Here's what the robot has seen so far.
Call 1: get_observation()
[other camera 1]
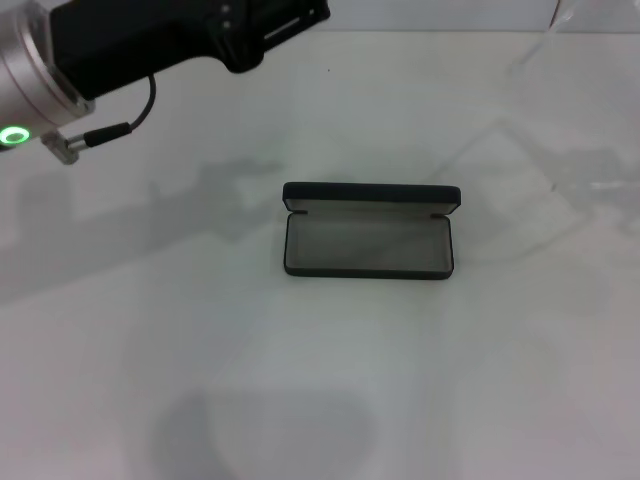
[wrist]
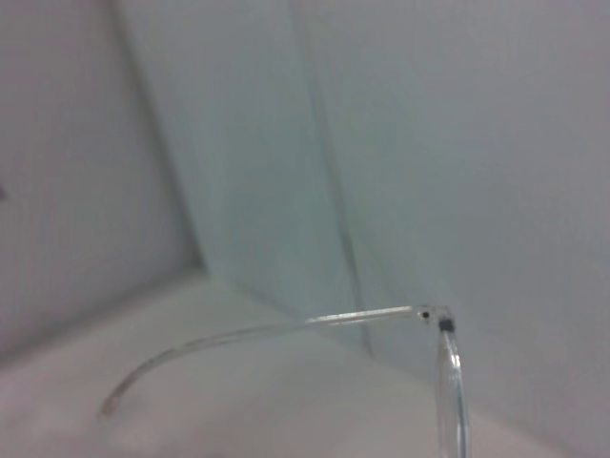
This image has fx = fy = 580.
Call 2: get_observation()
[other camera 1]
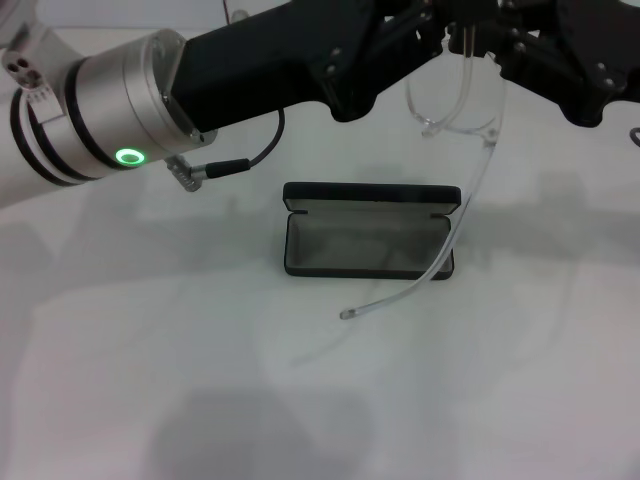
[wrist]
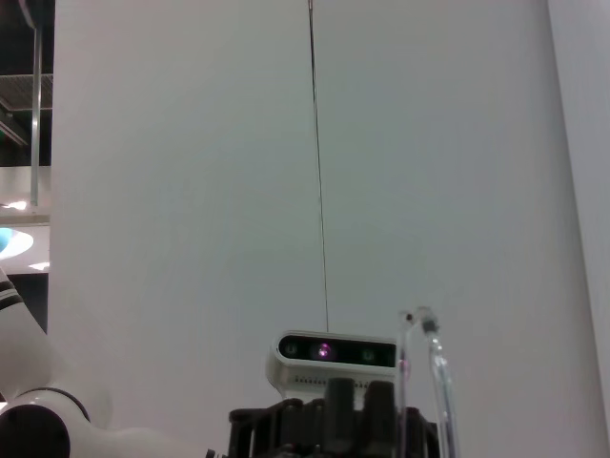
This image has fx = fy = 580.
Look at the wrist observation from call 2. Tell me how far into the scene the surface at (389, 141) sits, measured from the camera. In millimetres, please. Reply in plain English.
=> It's roughly 853 mm from the lens.
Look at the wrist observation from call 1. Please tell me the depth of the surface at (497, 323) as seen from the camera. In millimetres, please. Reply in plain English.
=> Roughly 523 mm.
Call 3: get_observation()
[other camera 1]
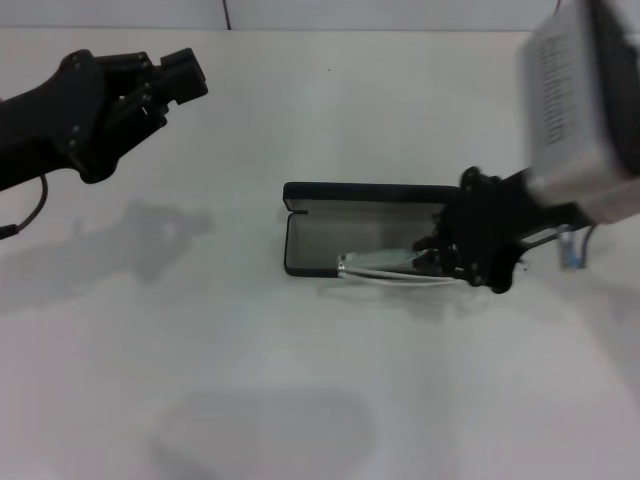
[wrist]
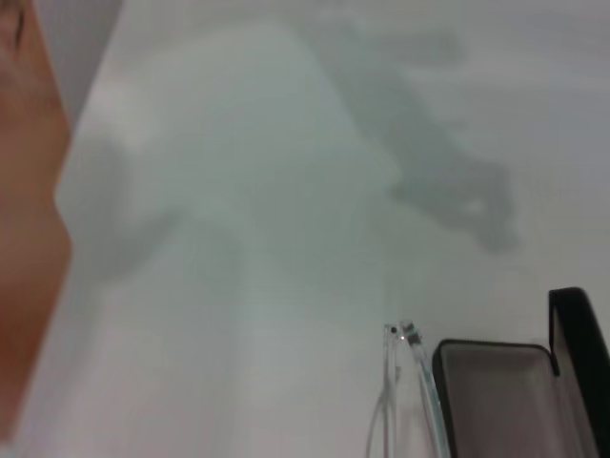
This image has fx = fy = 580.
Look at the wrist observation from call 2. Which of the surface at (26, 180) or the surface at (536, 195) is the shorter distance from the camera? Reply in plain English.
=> The surface at (536, 195), I think.
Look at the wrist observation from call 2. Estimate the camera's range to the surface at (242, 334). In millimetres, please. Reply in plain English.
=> Estimated at 805 mm.
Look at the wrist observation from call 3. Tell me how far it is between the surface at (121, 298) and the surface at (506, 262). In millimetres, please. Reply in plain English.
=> Straight line: 252 mm.
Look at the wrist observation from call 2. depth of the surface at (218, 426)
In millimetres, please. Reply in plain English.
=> That's 784 mm.
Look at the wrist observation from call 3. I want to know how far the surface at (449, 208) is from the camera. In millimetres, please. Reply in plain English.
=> 416 mm or so.
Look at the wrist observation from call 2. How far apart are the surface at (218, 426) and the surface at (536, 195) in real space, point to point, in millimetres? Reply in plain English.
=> They're about 555 mm apart.
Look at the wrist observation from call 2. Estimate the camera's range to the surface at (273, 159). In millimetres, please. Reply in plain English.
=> That's 842 mm.
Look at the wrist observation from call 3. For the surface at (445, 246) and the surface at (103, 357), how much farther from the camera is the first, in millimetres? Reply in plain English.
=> The surface at (445, 246) sits 57 mm further back.
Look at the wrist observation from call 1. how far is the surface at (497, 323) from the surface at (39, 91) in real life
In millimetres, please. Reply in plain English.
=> Close to 683 mm.
